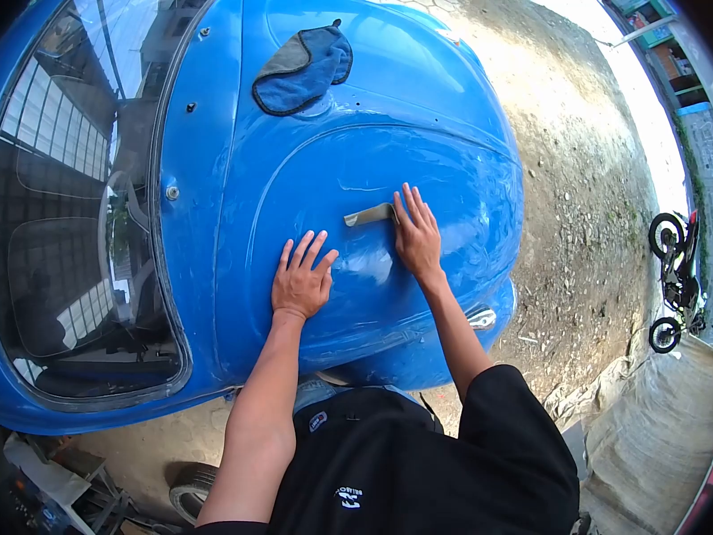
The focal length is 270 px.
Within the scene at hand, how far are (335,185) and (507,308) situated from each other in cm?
75.0

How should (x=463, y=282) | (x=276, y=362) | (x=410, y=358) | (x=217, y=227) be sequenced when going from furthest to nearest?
(x=410, y=358) → (x=463, y=282) → (x=217, y=227) → (x=276, y=362)

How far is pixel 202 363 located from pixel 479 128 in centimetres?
83.6

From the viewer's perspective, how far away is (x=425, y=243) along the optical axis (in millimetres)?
479

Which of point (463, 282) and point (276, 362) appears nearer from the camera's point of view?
point (276, 362)

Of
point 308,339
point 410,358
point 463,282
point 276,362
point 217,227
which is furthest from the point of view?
point 410,358

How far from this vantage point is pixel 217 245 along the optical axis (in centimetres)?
42.5

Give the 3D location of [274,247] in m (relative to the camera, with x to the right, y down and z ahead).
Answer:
(-0.141, -0.034, 0.457)

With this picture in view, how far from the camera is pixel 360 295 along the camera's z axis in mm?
530

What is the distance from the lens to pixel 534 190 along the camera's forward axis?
61.91 inches

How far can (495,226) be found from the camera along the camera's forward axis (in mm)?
649

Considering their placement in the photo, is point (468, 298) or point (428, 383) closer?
point (468, 298)

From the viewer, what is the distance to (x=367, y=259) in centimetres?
51.7

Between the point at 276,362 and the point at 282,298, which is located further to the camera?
the point at 282,298

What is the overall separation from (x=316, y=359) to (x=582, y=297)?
7.298 ft

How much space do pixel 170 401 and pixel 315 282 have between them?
35.7cm

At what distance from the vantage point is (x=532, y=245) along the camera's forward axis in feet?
5.20

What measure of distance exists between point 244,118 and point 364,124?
0.23 metres

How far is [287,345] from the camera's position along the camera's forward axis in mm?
374

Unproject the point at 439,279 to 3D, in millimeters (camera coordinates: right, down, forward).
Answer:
(153, 21, 490)

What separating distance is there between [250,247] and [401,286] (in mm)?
306

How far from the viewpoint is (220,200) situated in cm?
41.4

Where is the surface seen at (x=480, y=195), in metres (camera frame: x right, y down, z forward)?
(0.303, -0.177, 0.608)
